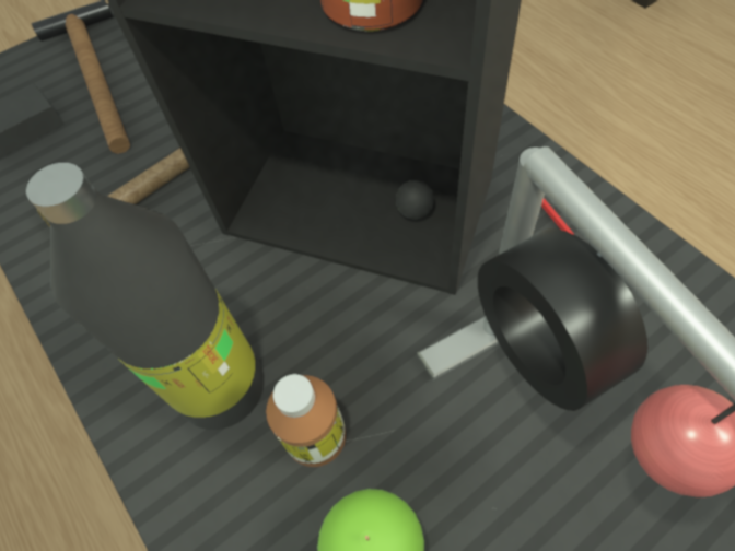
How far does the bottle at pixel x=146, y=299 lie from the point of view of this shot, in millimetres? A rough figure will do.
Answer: 365 millimetres
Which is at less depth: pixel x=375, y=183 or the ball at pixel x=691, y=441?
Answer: The ball at pixel x=691, y=441
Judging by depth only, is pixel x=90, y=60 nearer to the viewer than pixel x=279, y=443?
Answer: No
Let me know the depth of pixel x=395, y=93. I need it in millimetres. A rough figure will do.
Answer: 631 millimetres
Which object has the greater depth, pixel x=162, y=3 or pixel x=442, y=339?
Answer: Pixel x=442, y=339
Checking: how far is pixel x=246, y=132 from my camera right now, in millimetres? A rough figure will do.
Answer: 658 millimetres
